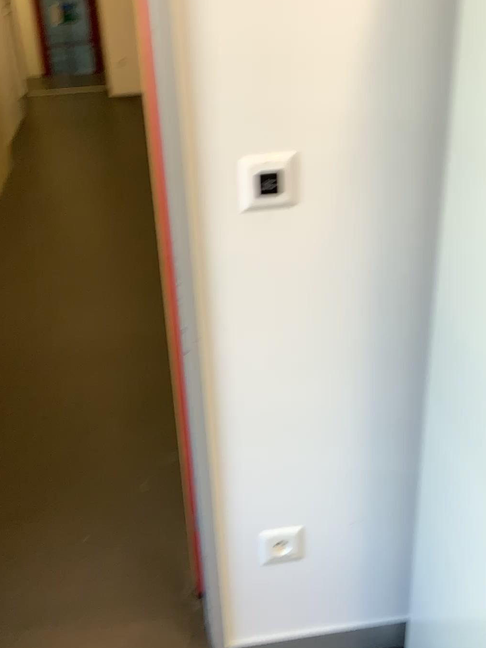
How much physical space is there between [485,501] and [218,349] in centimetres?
53

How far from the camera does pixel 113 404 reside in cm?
283

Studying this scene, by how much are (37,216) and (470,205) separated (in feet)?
13.4

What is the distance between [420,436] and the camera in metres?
1.51

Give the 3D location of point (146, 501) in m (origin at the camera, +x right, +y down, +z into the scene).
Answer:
(-0.29, 0.54, 2.32)

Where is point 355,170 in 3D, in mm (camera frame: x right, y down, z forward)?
(191, -261, 1306)

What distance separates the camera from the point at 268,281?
4.50 feet

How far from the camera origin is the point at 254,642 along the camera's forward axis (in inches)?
69.4

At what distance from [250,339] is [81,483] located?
1226mm

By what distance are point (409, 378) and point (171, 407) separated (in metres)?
1.28

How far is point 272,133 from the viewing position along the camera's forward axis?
1255mm

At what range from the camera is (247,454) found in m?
1.53

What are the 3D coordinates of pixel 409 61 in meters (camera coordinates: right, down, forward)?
(0.27, -0.42, 1.24)

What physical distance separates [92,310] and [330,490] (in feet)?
7.20

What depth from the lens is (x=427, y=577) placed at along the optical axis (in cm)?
152

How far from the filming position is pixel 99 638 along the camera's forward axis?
6.13 feet

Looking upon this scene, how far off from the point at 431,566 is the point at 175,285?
0.73m

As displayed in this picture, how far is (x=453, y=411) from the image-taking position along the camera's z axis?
1.29 meters
